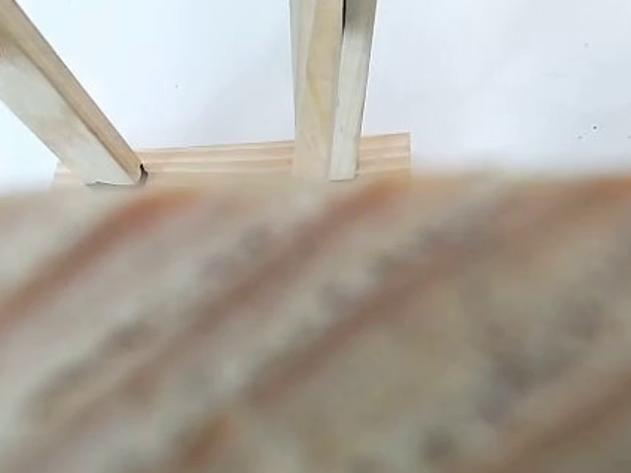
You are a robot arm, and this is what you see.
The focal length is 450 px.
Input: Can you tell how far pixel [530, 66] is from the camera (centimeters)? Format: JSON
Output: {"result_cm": 31.1}
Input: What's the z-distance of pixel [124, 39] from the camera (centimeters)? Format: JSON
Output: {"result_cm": 39.0}
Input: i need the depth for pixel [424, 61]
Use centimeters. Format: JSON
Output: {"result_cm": 32.7}
